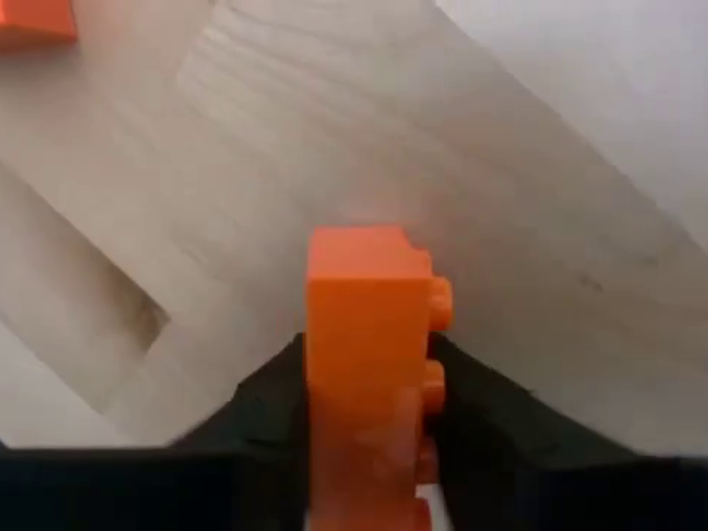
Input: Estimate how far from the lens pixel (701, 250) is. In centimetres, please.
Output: Pixel (701, 250) sits about 7.7 cm away.
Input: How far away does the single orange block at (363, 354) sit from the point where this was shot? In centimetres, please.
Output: Around 7.7 cm.
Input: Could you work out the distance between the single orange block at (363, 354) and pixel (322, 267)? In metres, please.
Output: Close to 0.015 m.
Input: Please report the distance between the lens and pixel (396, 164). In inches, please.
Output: That's 3.2 in.
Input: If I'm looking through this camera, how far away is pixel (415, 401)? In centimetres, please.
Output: Roughly 7.9 cm from the viewpoint.
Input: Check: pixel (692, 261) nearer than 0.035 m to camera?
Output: no
